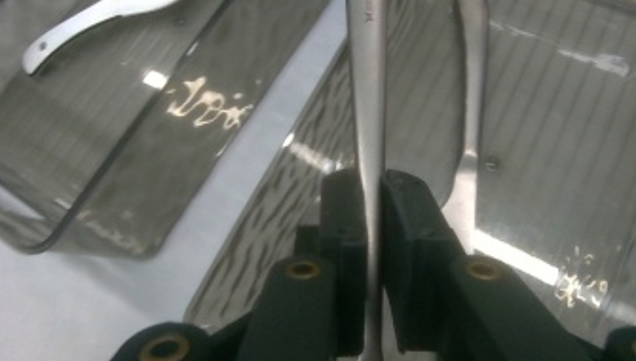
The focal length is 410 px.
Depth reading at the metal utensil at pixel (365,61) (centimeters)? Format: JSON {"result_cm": 9.0}
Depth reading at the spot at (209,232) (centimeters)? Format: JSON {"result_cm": 22.4}
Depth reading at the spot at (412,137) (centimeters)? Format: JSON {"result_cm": 22.1}
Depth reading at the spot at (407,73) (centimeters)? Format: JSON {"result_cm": 23.1}
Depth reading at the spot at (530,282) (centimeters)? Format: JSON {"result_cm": 19.6}
